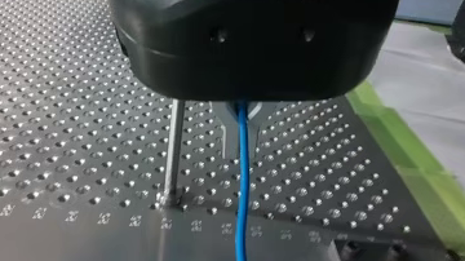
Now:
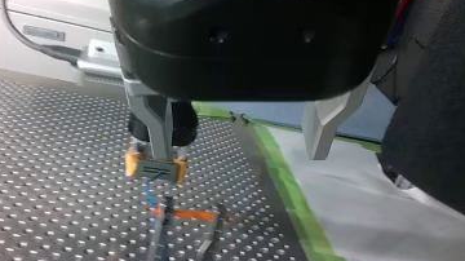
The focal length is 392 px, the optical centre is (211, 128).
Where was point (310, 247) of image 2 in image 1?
[359, 102]
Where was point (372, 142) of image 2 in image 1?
[444, 27]
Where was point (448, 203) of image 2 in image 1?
out of view
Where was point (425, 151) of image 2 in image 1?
out of view
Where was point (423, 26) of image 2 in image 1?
out of view
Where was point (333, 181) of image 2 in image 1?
[393, 56]
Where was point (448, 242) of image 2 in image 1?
out of view
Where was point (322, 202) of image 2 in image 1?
[377, 71]
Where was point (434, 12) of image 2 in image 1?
out of view
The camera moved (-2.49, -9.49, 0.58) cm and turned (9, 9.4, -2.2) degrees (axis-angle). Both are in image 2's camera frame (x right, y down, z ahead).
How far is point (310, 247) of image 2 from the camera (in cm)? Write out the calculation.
Match in image 1: (359, 102)
Lens distortion: small
With the camera's turn undone = (359, 102) rotated by (-9, -9.4, 2.2) degrees = (289, 168)
Parallax in y = 168 − 247 = -79 px
Pixels from centre = 168 − 128 = 40 px
Depth = (focal length × move down − pixels from centre × move ahead) / parallax = (392 × (-9.49) − 40 × 0.58) / (-79) = (-3720.08 − 23.2) / (-79) = -3743.28 / (-79) = 47.4 cm
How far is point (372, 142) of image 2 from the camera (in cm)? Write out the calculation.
Match in image 1: (444, 27)
Lens distortion: small
With the camera's turn undone = (444, 27) rotated by (-9, -9.4, 2.2) degrees = (362, 103)
Parallax in y = 103 − 142 = -39 px
Pixels from centre = 103 − 128 = -25 px
Depth = (focal length × move down − pixels from centre × move ahead) / parallax = (392 × (-9.49) − (-25) × 0.58) / (-39) = (-3720.08 − (-14.5)) / (-39) = -3705.58 / (-39) = 95.0 cm
